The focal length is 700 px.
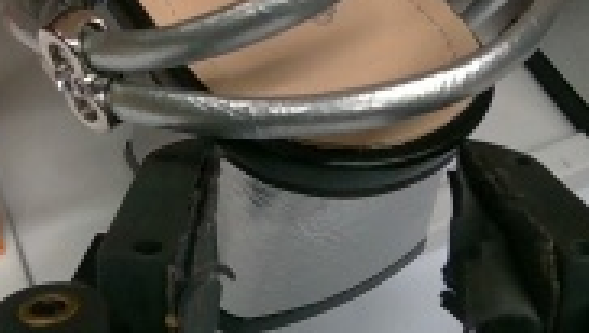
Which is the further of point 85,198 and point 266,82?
point 85,198

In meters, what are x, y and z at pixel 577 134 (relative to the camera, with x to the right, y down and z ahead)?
(0.074, -0.008, 0.185)

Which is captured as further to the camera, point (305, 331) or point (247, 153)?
point (305, 331)

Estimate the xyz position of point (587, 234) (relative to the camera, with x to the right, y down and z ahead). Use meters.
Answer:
(0.032, 0.007, 0.077)

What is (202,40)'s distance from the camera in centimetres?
8.5

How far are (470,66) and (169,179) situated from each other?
1.57 inches

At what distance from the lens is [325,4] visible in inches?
3.42

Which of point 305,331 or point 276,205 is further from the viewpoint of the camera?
point 305,331

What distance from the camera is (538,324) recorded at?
2.95 inches

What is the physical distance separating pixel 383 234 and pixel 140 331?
0.045 meters

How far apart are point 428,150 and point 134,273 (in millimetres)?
41

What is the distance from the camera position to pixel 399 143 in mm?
90

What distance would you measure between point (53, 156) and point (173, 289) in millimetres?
93

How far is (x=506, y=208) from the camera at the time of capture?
8.5cm

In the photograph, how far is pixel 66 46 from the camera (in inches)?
3.52

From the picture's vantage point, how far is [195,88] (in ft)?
0.301

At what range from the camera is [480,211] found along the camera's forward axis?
0.090 metres

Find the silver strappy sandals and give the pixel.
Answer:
(289, 30)
